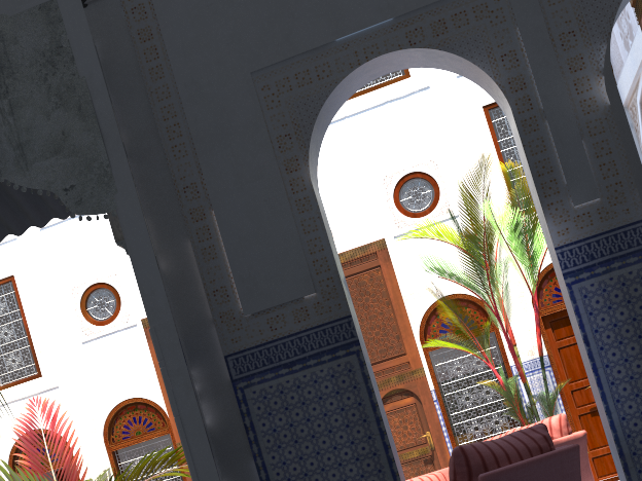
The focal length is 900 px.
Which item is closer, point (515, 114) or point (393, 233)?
point (515, 114)

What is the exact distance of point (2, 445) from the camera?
8.04 meters

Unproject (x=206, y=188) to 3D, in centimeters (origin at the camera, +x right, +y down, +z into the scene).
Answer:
(-39, -17, 319)

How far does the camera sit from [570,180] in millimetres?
2967

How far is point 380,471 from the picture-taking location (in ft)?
9.44

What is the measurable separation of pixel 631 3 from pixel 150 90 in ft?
8.84

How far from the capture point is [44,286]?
828cm

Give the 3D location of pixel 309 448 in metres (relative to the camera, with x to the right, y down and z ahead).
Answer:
(-0.04, 0.68, 2.94)

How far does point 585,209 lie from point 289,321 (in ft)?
3.33

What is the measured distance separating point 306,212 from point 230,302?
0.39 m

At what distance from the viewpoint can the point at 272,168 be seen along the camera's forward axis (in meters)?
3.16

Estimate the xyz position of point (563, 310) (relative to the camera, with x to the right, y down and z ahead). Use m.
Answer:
(1.98, 0.57, 7.43)

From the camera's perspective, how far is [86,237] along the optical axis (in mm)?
8301

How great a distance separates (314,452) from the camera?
2.93 metres

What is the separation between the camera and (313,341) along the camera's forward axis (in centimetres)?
301

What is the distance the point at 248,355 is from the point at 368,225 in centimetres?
488

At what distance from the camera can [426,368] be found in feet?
24.6

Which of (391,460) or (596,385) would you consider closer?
(596,385)

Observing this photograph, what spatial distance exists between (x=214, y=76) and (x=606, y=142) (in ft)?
4.32

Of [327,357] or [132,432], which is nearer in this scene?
[327,357]

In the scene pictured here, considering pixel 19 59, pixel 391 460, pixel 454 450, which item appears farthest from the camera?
pixel 454 450

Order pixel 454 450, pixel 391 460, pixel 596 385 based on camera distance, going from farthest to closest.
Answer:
pixel 454 450 → pixel 391 460 → pixel 596 385

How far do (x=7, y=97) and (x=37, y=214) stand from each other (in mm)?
1053
